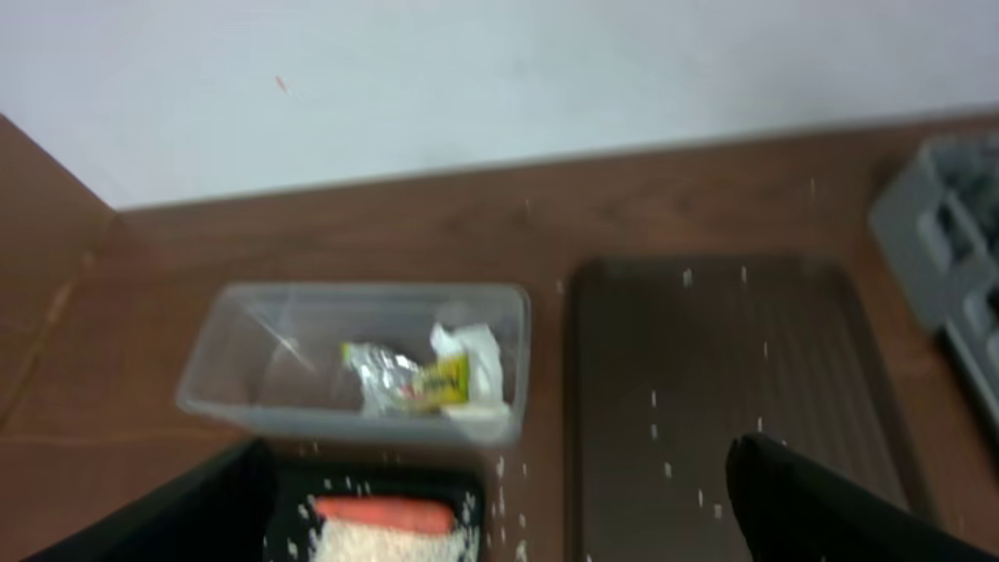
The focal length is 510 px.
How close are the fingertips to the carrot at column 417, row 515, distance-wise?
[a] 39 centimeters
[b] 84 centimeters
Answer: a
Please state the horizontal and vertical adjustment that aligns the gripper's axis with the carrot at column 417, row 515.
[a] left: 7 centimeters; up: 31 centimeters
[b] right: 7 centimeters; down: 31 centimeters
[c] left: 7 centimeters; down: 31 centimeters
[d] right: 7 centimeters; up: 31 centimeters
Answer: c
